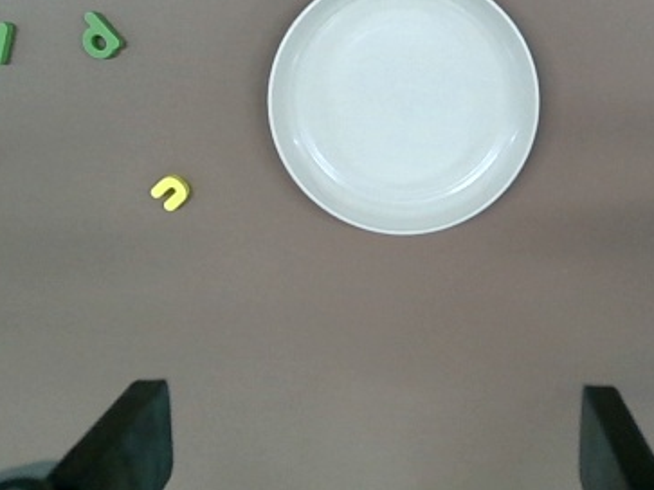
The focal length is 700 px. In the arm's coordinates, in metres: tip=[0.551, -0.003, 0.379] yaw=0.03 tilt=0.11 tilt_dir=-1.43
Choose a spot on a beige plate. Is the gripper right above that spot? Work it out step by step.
Beige plate: at (406, 99)
Spot straight below the gripper: (402, 114)
Offset right in the picture ≈ 0.003 m
Offset up in the picture ≈ 0.011 m
Picture right, in the arm's axes = (cos(yaw), sin(yaw)) = (cos(0.03), sin(0.03)) = (1.000, 0.030)
Picture up, in the arm's axes = (-sin(yaw), cos(yaw)) = (-0.030, 1.000)
Move = offset right * picture right + offset up * picture up = 0.003 * (1.000, 0.030) + 0.011 * (-0.030, 1.000) = (0.003, 0.011) m
Target = tip + move = (0.551, -0.003) + (0.003, 0.011) = (0.554, 0.008) m
Length of the move = sqrt(0.003^2 + 0.011^2) = 0.011 m
Lined up (within 0.02 m)? 0.011 < 0.02, so yes
